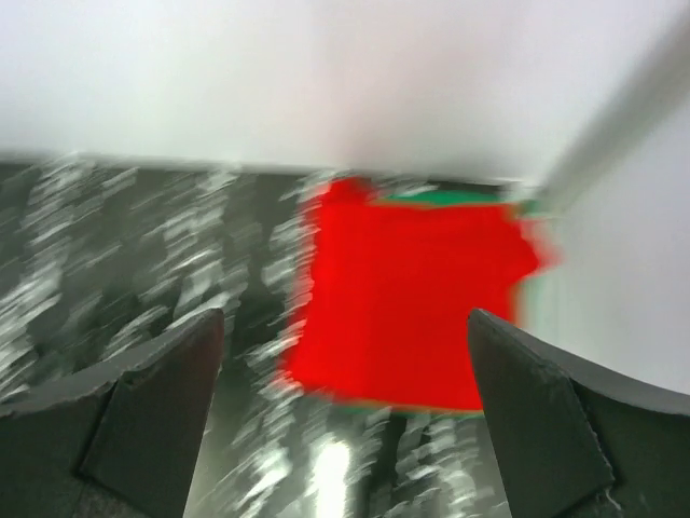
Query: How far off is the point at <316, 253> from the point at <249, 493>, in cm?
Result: Close to 26.9cm.
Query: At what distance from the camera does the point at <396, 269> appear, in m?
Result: It's 0.466m away.
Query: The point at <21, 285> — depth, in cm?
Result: That's 52.3cm.
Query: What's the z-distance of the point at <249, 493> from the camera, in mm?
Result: About 441mm.
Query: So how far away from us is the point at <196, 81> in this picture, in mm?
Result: Depth: 401mm.
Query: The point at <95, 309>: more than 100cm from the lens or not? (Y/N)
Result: N.
